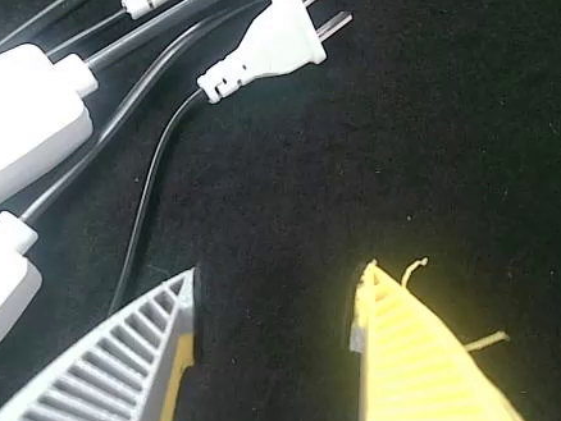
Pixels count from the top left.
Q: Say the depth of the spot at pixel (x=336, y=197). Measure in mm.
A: 180 mm
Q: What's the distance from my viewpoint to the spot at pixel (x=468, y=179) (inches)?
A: 7.4 in
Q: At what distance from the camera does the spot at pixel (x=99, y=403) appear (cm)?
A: 8.2 cm
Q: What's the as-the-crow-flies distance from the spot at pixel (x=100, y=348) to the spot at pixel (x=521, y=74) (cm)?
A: 17.1 cm
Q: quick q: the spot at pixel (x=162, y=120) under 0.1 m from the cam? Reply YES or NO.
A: NO
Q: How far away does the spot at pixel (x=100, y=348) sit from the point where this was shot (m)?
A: 0.093 m
